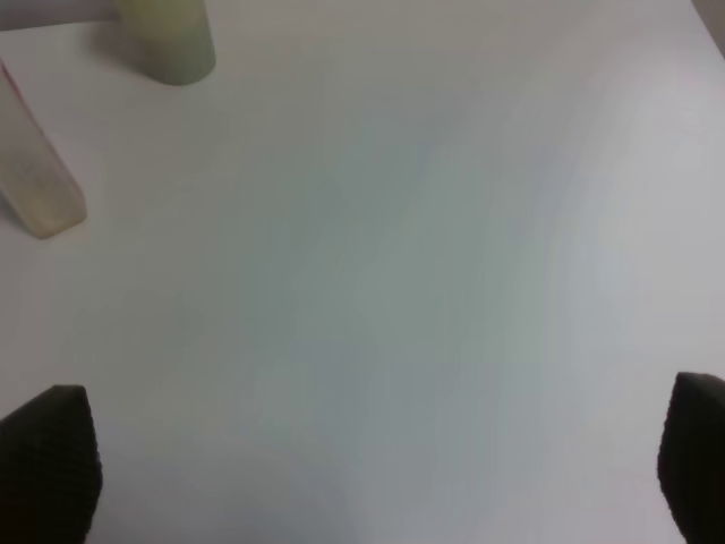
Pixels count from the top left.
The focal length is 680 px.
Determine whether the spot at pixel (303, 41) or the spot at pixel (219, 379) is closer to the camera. spot at pixel (219, 379)
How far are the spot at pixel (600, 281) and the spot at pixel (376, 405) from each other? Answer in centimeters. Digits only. 14.8
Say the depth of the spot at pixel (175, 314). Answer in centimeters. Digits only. 40.4
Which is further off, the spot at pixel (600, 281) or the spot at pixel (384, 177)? spot at pixel (384, 177)
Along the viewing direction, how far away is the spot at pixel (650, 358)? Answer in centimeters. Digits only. 35.9
